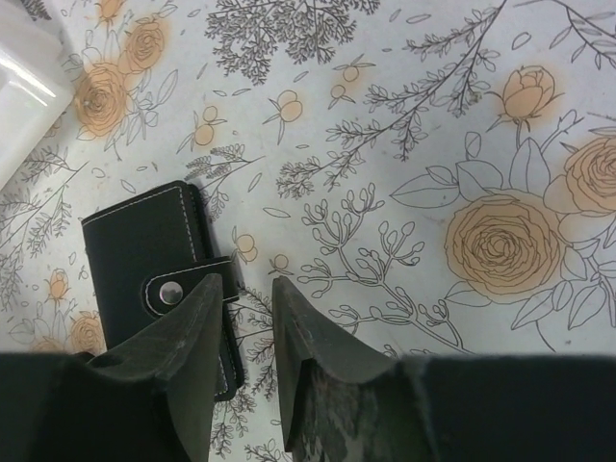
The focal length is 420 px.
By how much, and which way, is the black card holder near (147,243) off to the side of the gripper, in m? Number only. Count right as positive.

-0.050

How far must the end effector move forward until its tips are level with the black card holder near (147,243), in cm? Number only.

4.9

